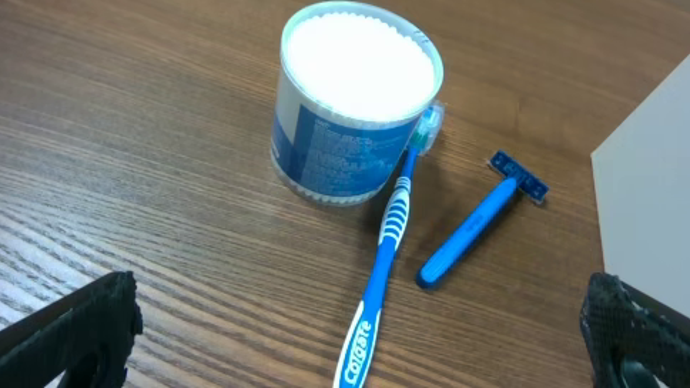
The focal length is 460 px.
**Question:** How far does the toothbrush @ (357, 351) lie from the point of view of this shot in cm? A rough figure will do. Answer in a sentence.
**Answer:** The estimated depth of the toothbrush @ (357, 351) from the camera is 21 centimeters.

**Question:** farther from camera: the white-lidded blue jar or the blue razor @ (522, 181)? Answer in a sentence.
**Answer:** Of the two, the white-lidded blue jar and the blue razor @ (522, 181), the farther is the blue razor.

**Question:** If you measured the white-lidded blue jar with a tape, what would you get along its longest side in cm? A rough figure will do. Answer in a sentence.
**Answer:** The overall length of the white-lidded blue jar works out to 11 centimeters.

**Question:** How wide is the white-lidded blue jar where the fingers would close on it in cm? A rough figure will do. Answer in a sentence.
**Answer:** The width of the white-lidded blue jar is 7 centimeters.

